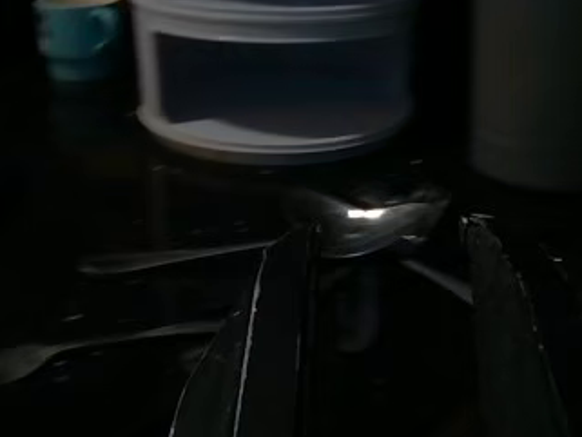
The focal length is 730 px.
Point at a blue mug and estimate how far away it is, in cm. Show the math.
Pixel: (78, 22)
Edge pixels: (38, 36), (120, 36)
Size in pixels = 120 - 38 = 82 px
True size ≈ 8.3 cm
Distance from the camera = focal length * true size / size in pixels = 730 * 8.3 / 82 = 73.9 cm
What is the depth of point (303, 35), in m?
0.503
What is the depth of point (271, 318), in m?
0.083
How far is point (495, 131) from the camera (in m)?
0.500
